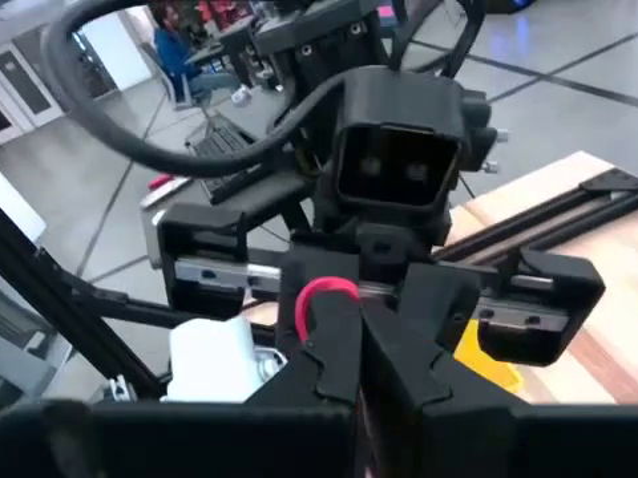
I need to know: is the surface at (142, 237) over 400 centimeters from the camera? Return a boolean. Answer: false
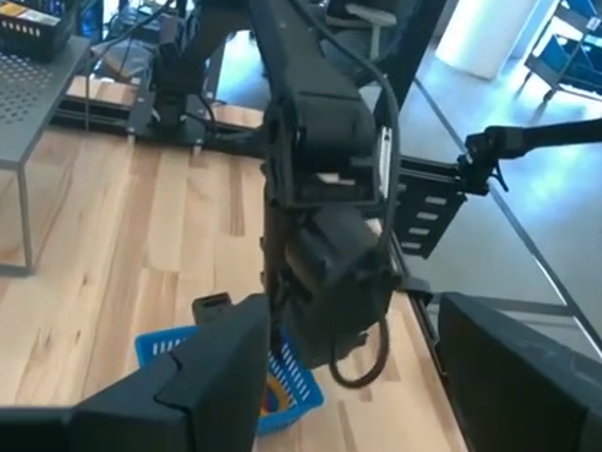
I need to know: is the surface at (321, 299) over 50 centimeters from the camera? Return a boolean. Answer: false
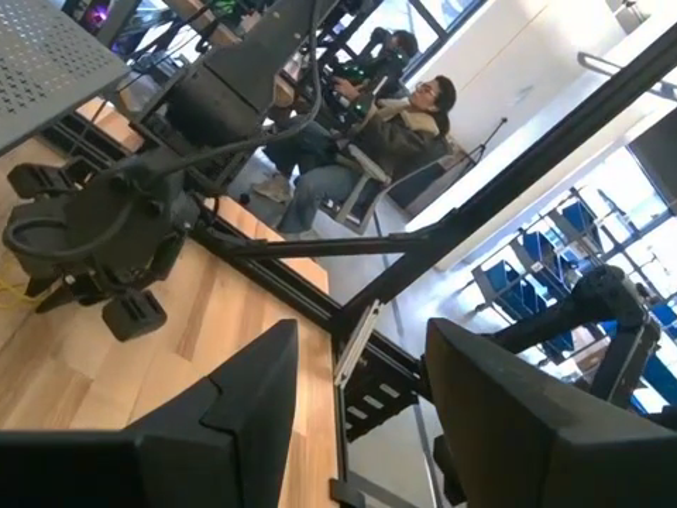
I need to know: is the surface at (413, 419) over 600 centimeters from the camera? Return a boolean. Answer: false
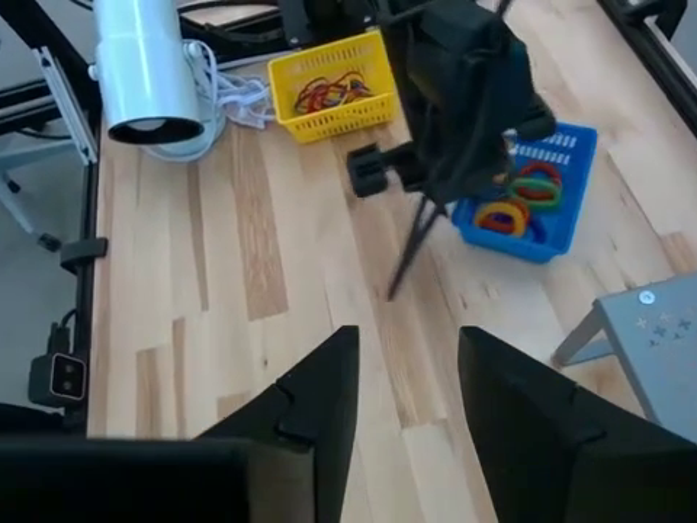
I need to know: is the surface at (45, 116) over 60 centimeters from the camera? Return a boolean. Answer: true
